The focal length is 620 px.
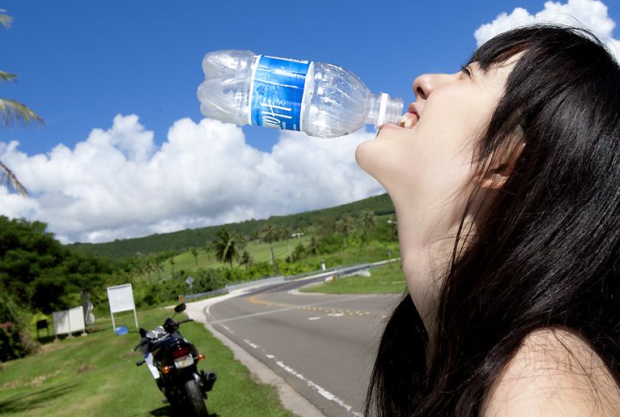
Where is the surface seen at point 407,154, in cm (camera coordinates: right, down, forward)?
(20, -11, 125)

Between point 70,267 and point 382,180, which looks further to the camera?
point 70,267

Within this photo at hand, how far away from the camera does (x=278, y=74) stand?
222cm

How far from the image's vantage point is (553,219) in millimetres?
1052

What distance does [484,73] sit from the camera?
1.28 m

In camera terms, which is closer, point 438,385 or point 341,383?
point 438,385

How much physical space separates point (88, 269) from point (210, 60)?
39.4 meters

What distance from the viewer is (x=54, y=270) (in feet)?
121

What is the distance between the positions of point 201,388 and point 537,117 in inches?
291

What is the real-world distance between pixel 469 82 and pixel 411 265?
396 mm

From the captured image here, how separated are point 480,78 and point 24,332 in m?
29.5

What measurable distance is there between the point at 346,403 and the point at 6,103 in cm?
888

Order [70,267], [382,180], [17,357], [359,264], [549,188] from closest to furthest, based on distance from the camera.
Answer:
[549,188]
[382,180]
[17,357]
[70,267]
[359,264]

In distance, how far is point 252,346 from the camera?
1656 centimetres

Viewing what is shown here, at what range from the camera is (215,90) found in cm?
306

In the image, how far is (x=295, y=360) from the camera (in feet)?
40.8

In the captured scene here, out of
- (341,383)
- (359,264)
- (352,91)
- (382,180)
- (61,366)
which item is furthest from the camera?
(359,264)

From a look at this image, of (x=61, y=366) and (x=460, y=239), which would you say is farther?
(x=61, y=366)

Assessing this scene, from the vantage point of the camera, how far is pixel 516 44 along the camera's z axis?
1312 millimetres

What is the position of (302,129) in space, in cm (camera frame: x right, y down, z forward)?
(-2, -29, 227)

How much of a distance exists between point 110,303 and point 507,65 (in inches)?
1061

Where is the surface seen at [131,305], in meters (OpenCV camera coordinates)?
(-7.60, 4.18, 27.18)

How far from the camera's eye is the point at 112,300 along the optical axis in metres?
27.1
